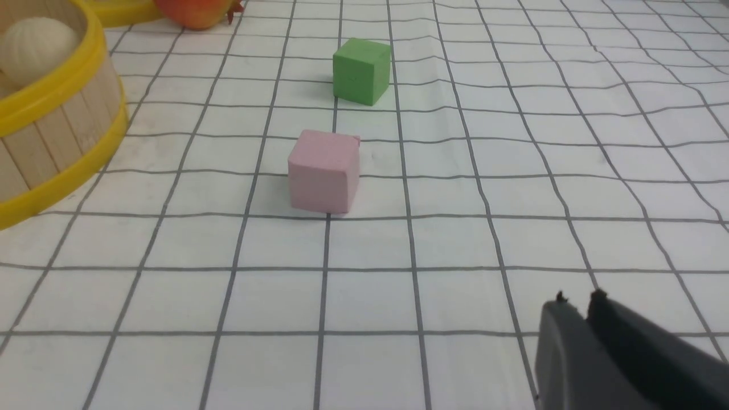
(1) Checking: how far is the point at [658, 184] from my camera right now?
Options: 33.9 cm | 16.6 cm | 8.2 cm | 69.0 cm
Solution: 33.9 cm
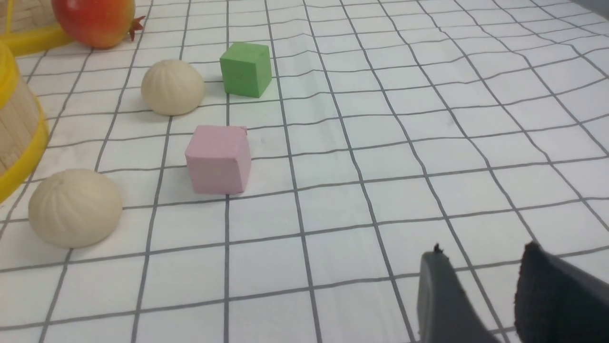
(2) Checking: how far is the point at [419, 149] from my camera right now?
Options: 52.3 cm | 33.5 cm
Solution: 33.5 cm
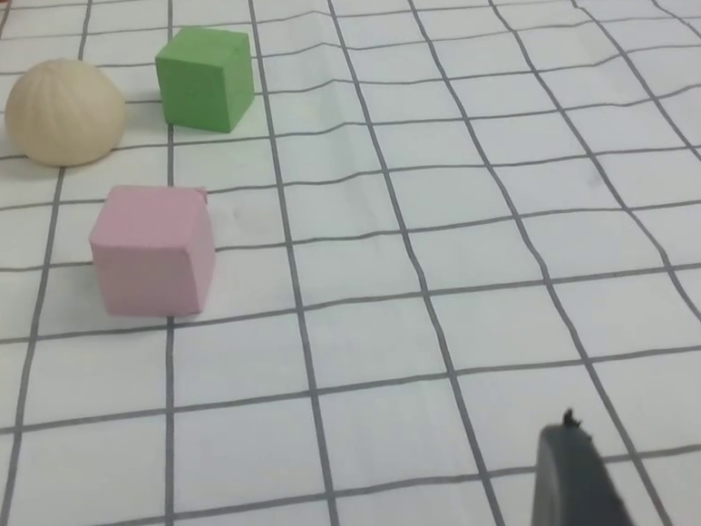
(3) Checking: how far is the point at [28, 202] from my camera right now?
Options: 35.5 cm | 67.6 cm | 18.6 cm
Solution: 35.5 cm
